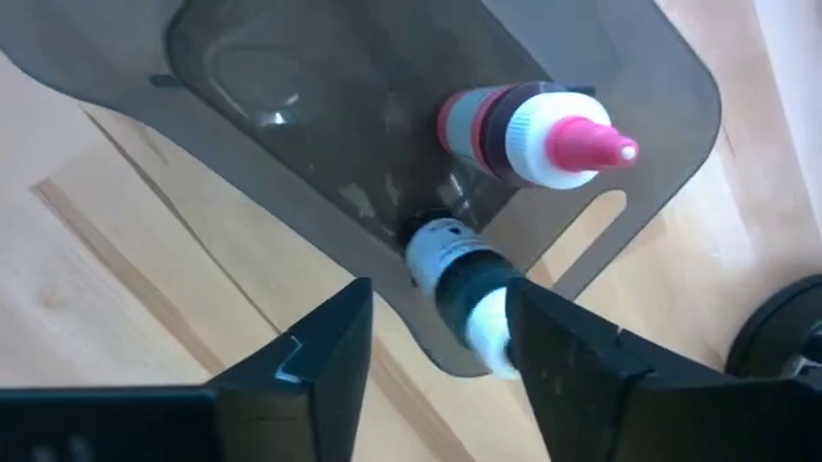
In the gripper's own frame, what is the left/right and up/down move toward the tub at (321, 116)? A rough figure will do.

Go 5 cm left and 4 cm up.

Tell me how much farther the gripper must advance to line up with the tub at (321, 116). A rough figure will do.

11 cm or so.

